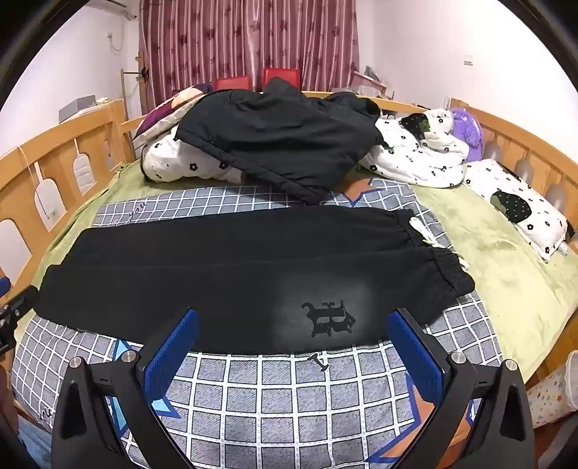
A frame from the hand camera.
Query: distance from camera to the spot at <400, 279> in millimetres? Tell me briefly.
Result: From where the picture was taken, the spot at <400, 279> is about 335 mm away.
Query: Find the depth of the spot at <452, 248>. Report lengths in millimetres. Tell me briefly.
Result: From where the picture was taken, the spot at <452, 248> is about 399 mm away.
Query: how far away is the spot at <393, 214> from the camera in this shot
Report lengths in millimetres. Tell me briefly.
Result: In this image, the depth of the spot at <393, 214> is roughly 480 mm.
Query: Does the spot at <401, 349> appear deeper in the image than the spot at <205, 341>? (yes/no)
Result: No
